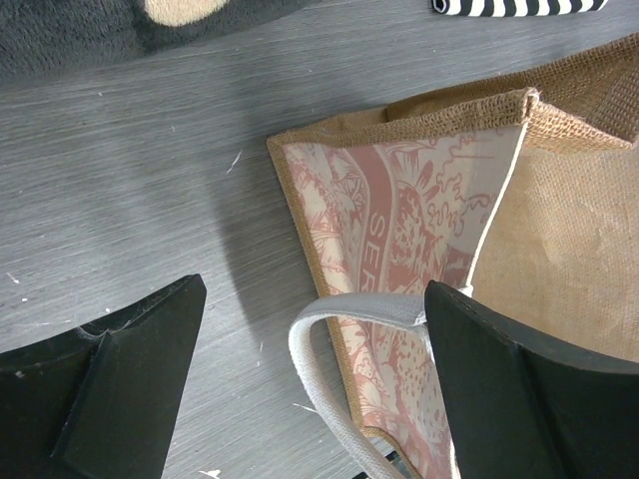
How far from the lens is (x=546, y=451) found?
7.2 cm

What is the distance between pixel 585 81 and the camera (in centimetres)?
19.4

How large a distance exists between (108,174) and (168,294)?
0.23 meters

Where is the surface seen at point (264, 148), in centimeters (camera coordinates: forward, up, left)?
(35.1, 8.3, 5.0)

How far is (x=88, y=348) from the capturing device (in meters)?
0.08

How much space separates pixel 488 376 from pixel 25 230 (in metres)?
0.32

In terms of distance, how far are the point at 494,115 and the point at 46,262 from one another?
0.31 m

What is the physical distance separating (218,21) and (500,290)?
33.1 cm

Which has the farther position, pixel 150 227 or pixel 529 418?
pixel 150 227

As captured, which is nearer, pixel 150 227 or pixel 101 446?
pixel 101 446

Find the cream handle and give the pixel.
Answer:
(344, 304)

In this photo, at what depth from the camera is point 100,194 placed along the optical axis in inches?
11.76

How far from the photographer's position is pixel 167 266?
1.074 ft

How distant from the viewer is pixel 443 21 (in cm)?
42.2

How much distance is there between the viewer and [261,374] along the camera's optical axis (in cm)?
37.8

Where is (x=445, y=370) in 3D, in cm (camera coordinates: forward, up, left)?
(12.6, -4.2, -4.1)

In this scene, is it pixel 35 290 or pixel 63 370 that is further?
pixel 35 290

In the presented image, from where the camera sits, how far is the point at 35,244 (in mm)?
284
